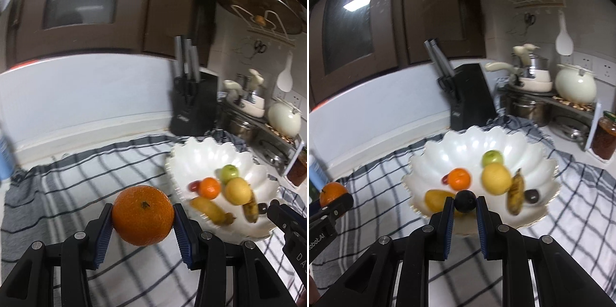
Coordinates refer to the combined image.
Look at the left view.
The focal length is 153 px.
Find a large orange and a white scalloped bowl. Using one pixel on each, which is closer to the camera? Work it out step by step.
Large orange: at (143, 215), depth ≈ 9.3 cm
White scalloped bowl: at (206, 153), depth ≈ 36.8 cm
Compare the depths: 9.3 < 36.8
Answer: large orange
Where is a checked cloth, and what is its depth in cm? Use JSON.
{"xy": [65, 188], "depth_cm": 28.6}
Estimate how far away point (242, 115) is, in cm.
46.4
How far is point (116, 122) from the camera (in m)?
0.432
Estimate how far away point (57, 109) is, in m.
0.317
